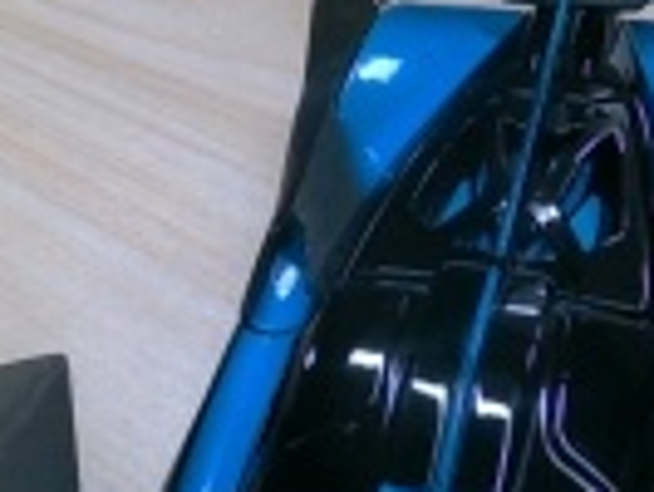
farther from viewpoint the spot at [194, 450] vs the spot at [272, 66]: spot at [272, 66]
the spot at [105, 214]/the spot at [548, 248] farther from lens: spot at [105, 214]
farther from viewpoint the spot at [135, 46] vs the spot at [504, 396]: spot at [135, 46]
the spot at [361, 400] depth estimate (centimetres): 11.0
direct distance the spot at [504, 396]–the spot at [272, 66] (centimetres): 9.9
